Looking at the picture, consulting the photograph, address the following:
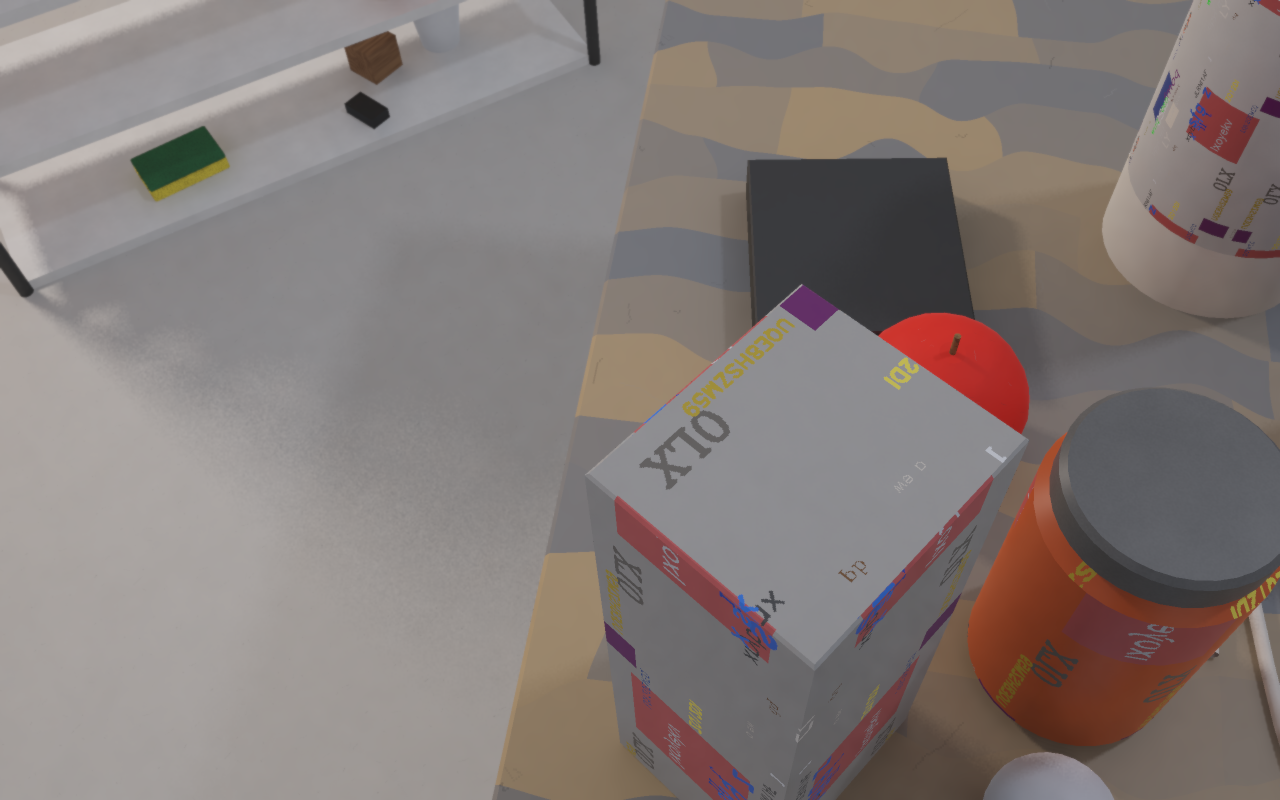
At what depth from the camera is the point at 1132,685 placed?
0.376 m

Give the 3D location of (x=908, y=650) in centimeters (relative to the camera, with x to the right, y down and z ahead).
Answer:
(7.4, 6.9, 33.7)

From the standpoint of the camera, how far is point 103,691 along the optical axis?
121.0 centimetres

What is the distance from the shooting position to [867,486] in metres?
0.274

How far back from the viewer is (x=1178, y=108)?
1.565 ft

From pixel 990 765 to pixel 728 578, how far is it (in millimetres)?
215

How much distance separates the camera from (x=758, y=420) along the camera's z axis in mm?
284

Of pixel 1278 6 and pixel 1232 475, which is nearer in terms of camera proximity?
pixel 1232 475

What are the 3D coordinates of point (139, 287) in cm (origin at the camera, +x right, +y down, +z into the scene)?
(-61.5, -13.8, 150.0)

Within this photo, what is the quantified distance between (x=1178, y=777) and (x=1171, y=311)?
0.685ft

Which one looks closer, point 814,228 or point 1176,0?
point 814,228

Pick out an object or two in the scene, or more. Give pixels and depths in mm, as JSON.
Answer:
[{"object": "box", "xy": [856, 237], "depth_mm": 536}]

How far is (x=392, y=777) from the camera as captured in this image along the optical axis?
45.41 inches

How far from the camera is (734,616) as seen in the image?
0.265 meters

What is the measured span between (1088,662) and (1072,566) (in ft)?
0.137

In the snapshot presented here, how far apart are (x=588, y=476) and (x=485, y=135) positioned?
1.415 m

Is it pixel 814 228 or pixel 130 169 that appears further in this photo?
pixel 130 169

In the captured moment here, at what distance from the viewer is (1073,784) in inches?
15.02
